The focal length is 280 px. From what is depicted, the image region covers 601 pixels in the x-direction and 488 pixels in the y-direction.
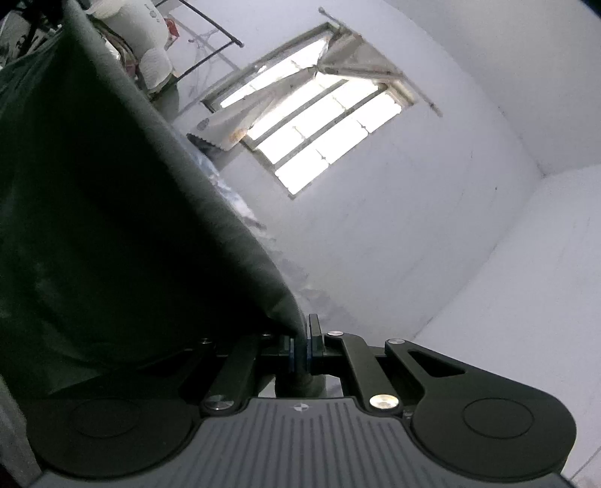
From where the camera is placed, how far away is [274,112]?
64.94 inches

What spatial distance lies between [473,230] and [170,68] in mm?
2104

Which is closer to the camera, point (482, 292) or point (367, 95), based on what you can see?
point (482, 292)

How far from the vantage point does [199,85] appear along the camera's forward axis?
155.6 centimetres

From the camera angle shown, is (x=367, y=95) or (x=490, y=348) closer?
(x=490, y=348)

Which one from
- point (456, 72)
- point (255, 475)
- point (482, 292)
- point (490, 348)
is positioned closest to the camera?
point (255, 475)

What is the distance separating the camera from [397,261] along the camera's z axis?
1.635 meters

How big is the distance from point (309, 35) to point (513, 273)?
2092 millimetres

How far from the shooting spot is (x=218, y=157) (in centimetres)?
157.2

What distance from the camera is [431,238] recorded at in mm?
1639

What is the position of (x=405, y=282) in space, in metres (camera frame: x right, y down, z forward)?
(0.640, 0.173, 1.638)

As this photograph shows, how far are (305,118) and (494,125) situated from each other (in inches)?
58.40

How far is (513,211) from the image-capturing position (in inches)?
65.19

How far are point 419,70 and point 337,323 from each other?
184.0cm

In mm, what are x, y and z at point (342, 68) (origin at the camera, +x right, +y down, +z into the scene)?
(272, -1223, 1547)

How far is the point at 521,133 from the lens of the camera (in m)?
1.579

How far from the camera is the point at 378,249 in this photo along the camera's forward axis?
163.1 centimetres
